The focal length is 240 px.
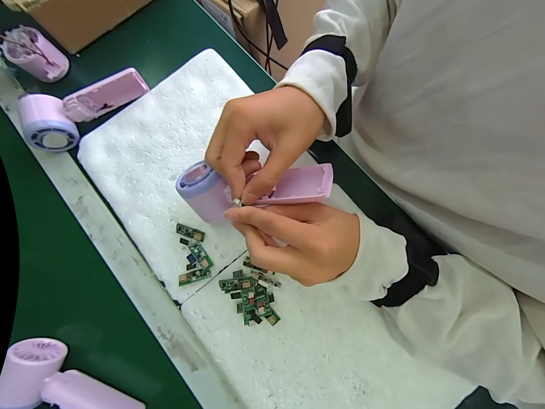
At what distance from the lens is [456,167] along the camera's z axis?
0.737 feet

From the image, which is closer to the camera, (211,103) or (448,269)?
(448,269)

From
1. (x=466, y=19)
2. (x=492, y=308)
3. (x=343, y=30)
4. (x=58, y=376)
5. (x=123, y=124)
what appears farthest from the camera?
(x=123, y=124)

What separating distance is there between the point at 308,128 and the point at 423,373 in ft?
0.954

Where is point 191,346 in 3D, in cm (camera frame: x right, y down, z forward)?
(-10.1, 17.5, 29.9)

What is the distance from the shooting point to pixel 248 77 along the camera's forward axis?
354 mm

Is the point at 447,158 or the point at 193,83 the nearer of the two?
the point at 447,158

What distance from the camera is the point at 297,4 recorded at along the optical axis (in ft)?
1.646

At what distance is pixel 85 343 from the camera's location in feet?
1.081

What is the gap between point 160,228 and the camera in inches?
12.38

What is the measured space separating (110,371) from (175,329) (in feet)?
0.357

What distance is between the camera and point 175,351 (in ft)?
0.969

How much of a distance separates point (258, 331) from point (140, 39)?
466 millimetres

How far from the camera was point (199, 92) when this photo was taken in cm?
34.7

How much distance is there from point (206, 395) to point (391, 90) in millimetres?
399

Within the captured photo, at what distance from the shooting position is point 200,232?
0.304 meters

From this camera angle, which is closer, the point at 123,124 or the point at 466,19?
the point at 466,19

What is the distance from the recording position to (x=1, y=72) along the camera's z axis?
0.365 metres

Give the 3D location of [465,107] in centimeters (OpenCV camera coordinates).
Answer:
(16.0, -8.1, 20.0)

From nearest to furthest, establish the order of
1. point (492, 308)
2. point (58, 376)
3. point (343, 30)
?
point (492, 308) → point (343, 30) → point (58, 376)

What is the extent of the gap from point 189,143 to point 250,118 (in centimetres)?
17.0

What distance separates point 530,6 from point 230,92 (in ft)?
0.971

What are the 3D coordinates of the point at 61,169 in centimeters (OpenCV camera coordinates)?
(-30.4, -5.0, 34.6)
